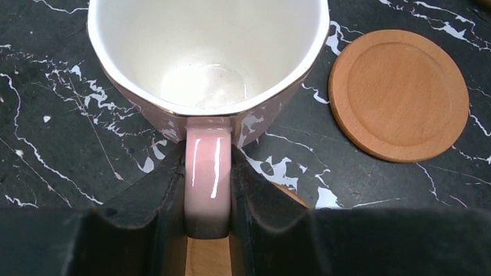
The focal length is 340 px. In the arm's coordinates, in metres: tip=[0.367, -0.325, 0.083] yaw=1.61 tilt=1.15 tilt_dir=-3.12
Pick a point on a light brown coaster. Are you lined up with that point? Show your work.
Light brown coaster: pixel (208, 275)
Spot straight below the gripper: (207, 150)
Offset right in the picture ≈ 0.001 m
Offset up in the picture ≈ -0.062 m
Picture right, in the arm's axes = (cos(yaw), sin(yaw)) = (cos(1.61), sin(1.61)) = (-0.039, 0.999)
Picture up, in the arm's axes = (-sin(yaw), cos(yaw)) = (-0.999, -0.039)
Move = offset right × picture right + offset up × picture up = 0.001 × (-0.039, 0.999) + (-0.062) × (-0.999, -0.039) = (0.062, 0.003) m
New position = tip + move = (0.367, -0.325) + (0.062, 0.003) = (0.429, -0.322) m
Length of the move = √(0.062² + 0.003²) = 0.062 m
Lined up (within 0.02 m)? 0.062 ≥ 0.02, so no
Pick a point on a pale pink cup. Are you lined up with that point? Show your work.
Pale pink cup: pixel (208, 15)
Spot straight below the gripper: (207, 150)
Offset right in the picture ≈ -0.001 m
Offset up in the picture ≈ 0.062 m
Picture right, in the arm's axes = (cos(yaw), sin(yaw)) = (cos(1.61), sin(1.61)) = (-0.039, 0.999)
Picture up, in the arm's axes = (-sin(yaw), cos(yaw)) = (-0.999, -0.039)
Move = offset right × picture right + offset up × picture up = -0.001 × (-0.039, 0.999) + 0.062 × (-0.999, -0.039) = (-0.062, -0.003) m
New position = tip + move = (0.367, -0.325) + (-0.062, -0.003) = (0.305, -0.328) m
Length of the move = √((-0.062)² + (-0.003)²) = 0.062 m
Lined up (within 0.02 m)? 0.062 ≥ 0.02, so no
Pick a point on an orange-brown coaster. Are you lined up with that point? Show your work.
Orange-brown coaster: pixel (397, 87)
Spot straight below the gripper: (207, 150)
Offset right in the picture ≈ 0.124 m
Offset up in the picture ≈ 0.050 m
Picture right, in the arm's axes = (cos(yaw), sin(yaw)) = (cos(1.61), sin(1.61)) = (-0.039, 0.999)
Picture up, in the arm's axes = (-sin(yaw), cos(yaw)) = (-0.999, -0.039)
Move = offset right × picture right + offset up × picture up = 0.124 × (-0.039, 0.999) + 0.050 × (-0.999, -0.039) = (-0.055, 0.122) m
New position = tip + move = (0.367, -0.325) + (-0.055, 0.122) = (0.312, -0.203) m
Length of the move = √((-0.055)² + 0.122²) = 0.134 m
Lined up (within 0.02 m)? 0.134 ≥ 0.02, so no
